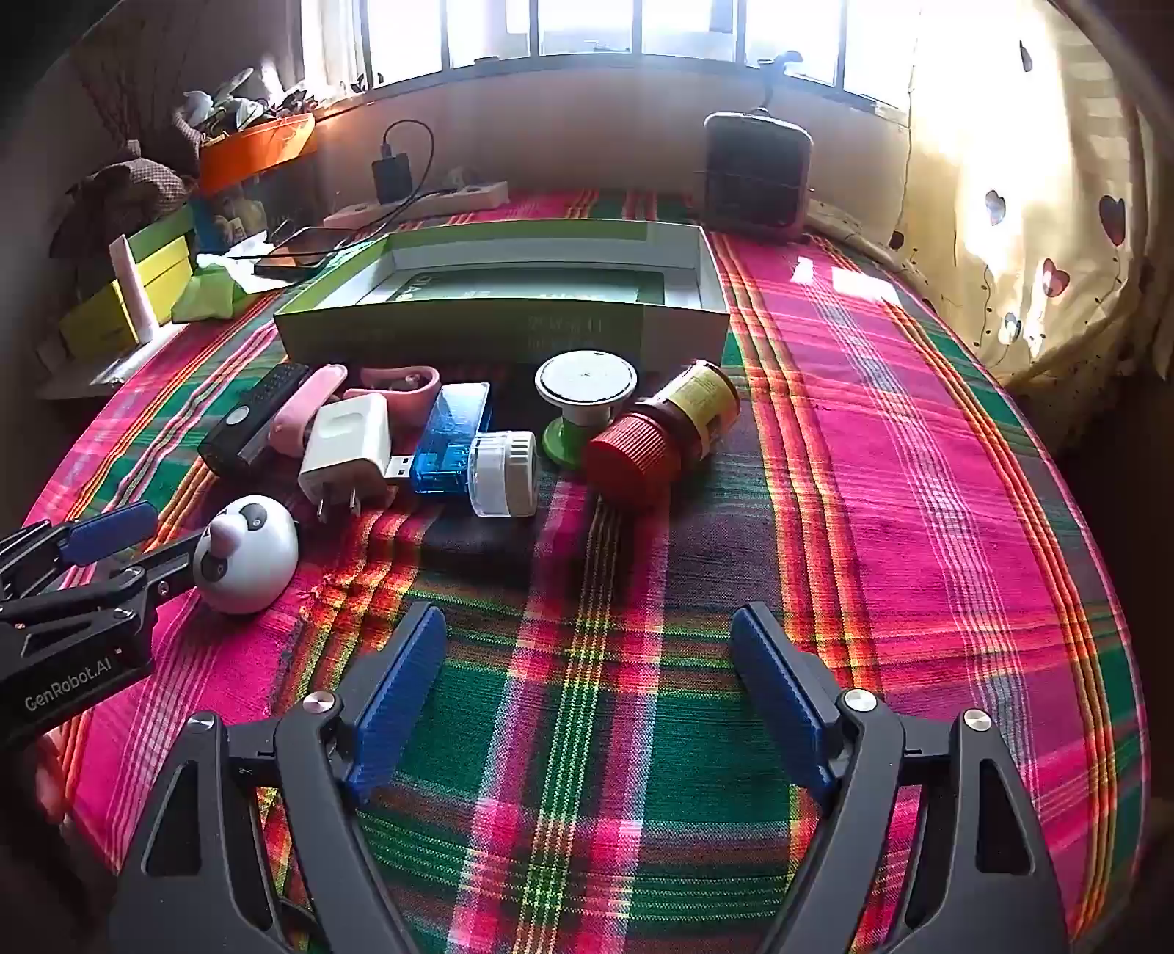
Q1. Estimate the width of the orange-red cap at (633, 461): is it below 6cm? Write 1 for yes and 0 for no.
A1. 1

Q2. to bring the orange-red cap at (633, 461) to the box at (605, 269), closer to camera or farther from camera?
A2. farther

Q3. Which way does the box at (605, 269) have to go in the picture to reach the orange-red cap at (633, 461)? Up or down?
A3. down

